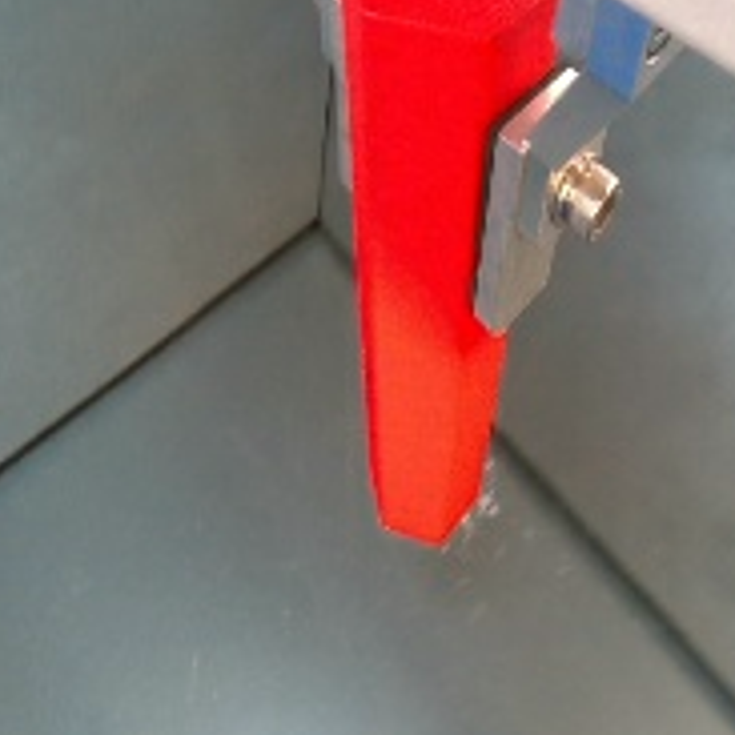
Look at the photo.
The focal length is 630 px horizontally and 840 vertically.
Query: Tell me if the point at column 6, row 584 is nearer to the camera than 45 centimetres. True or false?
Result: true
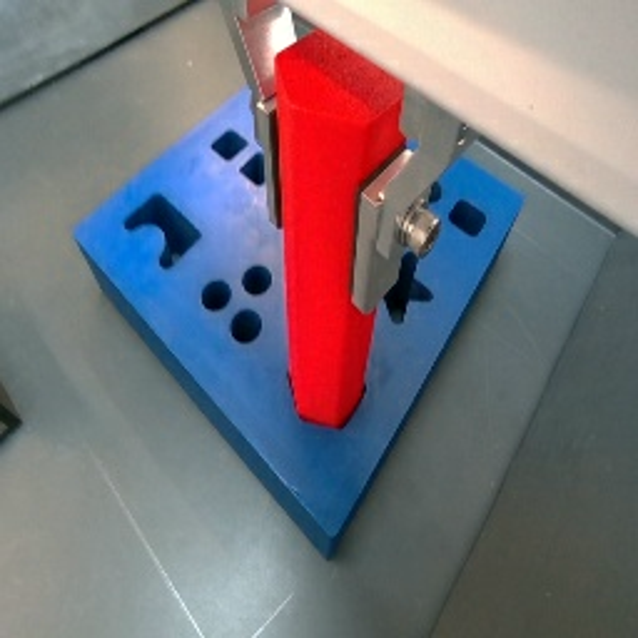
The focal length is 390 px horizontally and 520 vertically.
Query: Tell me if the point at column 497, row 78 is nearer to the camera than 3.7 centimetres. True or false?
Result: false
